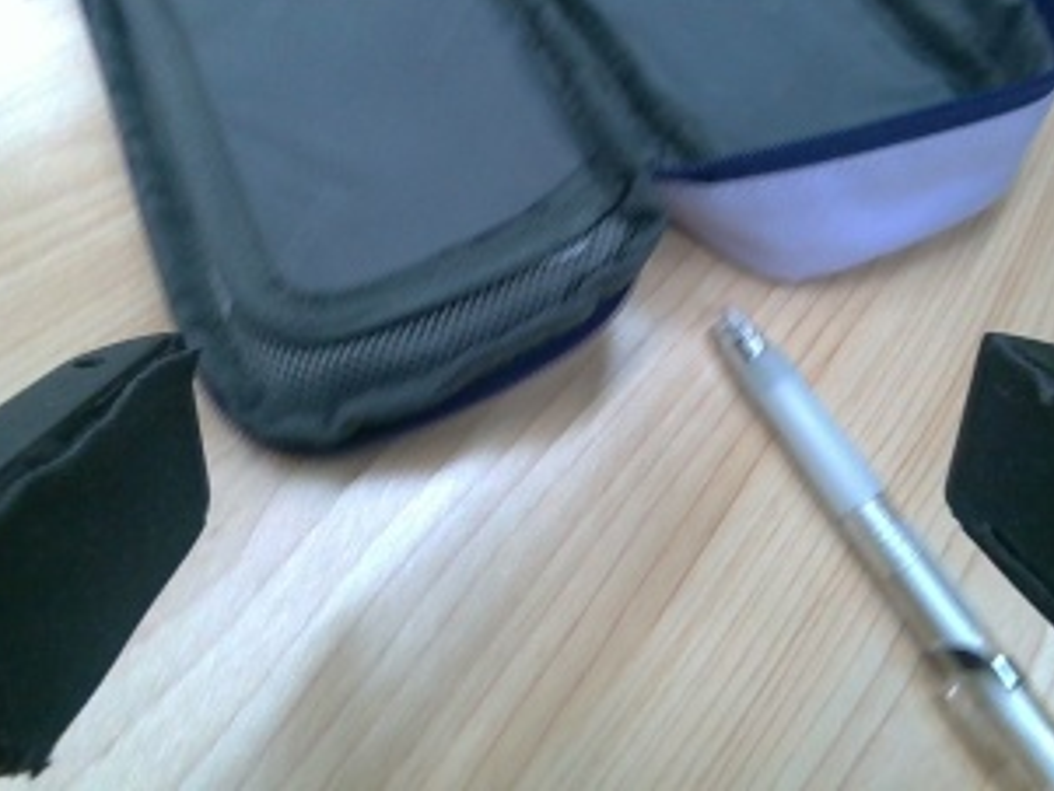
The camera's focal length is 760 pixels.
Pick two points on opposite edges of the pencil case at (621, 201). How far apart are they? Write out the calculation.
Actual size ≈ 21.2 cm
Endpoints: (138, 201), (989, 201)
Size in the image = 989 − 138 = 851 px
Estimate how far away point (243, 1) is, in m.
0.190
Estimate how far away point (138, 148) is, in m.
0.180
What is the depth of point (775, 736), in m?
0.143
